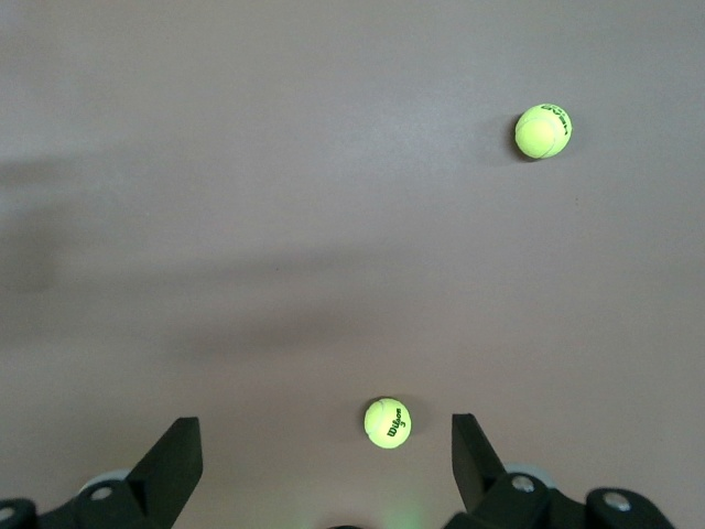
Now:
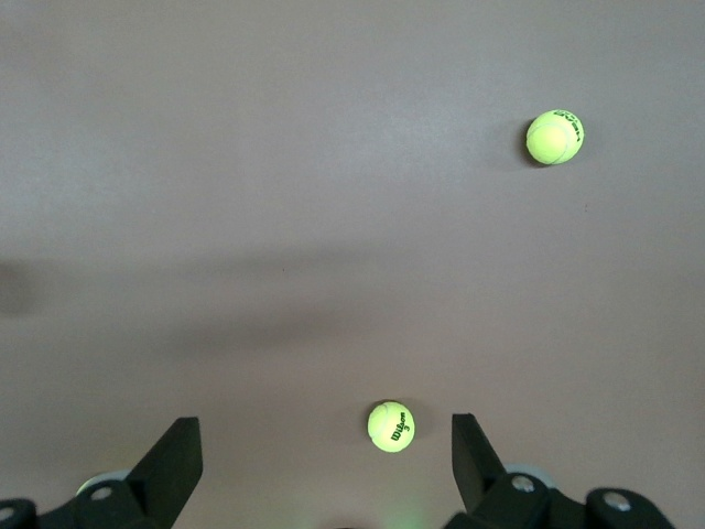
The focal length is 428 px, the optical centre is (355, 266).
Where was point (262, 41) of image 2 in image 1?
[251, 42]
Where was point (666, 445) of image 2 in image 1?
[663, 437]
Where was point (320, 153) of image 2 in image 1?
[310, 152]
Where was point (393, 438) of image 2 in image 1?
[390, 434]
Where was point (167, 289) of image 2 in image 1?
[163, 290]
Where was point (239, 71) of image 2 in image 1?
[229, 72]
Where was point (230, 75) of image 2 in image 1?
[220, 77]
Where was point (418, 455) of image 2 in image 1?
[415, 451]
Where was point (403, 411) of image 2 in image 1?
[399, 407]
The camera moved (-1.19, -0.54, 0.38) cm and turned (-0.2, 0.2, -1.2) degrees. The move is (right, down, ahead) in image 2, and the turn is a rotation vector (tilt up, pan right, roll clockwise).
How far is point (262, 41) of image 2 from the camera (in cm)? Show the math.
Same point in image 1: (251, 42)
Lens distortion: small
With the camera's turn undone = (251, 42) rotated by (0.2, -0.2, 1.2) degrees = (254, 38)
Disparity in x = 254 - 262 = -8 px, too small to triangulate
Depth by eye ~ 55.4 cm
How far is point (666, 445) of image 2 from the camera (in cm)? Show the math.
Same point in image 1: (663, 437)
Lens distortion: small
With the camera's turn undone = (663, 437) rotated by (0.2, -0.2, 1.2) degrees = (657, 441)
Disparity in x = 657 - 666 = -9 px, too small to triangulate
Depth by eye ~ 65.5 cm
